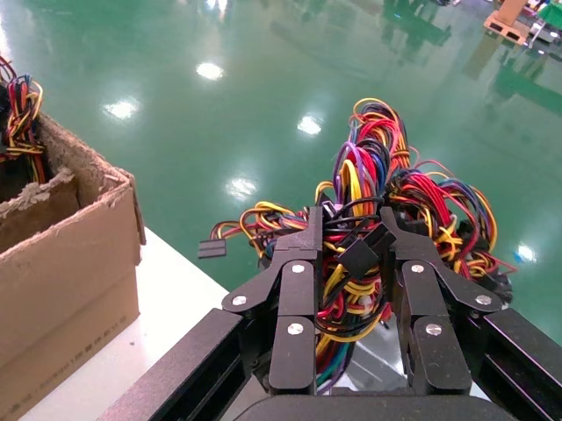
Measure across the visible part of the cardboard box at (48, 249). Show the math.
Real span ≈ 32.0 cm
Edges: (48, 118), (48, 394)
Span in the image = 394 - 118 = 276 px
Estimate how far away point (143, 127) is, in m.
1.81
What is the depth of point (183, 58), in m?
2.33
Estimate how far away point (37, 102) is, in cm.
39.5
